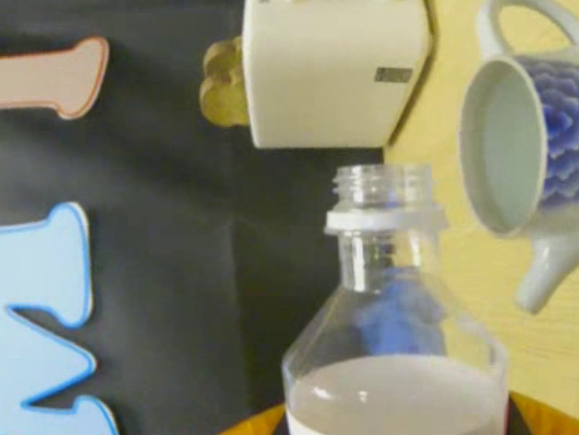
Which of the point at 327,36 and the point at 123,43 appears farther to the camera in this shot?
the point at 123,43

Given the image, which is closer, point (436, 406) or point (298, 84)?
point (436, 406)

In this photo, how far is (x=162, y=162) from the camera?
0.57 meters

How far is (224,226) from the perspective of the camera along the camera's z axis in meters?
0.55

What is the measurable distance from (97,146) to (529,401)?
1.914 feet

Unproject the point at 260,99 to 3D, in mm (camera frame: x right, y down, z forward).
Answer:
(-30, -124, 428)

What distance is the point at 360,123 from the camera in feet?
1.56

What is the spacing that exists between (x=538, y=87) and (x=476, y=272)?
0.835 ft

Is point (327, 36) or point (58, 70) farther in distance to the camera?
point (58, 70)

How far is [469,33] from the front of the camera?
0.946 feet

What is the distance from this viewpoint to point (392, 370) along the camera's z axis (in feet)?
0.34

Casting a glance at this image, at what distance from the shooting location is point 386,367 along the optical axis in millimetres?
105

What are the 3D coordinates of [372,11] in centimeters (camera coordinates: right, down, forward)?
(6.1, -19.2, 34.7)

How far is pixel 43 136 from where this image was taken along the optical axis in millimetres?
575

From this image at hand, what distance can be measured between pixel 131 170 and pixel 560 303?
1.660 ft

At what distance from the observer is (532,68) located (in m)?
0.10

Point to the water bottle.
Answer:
(394,428)

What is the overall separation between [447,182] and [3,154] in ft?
1.88
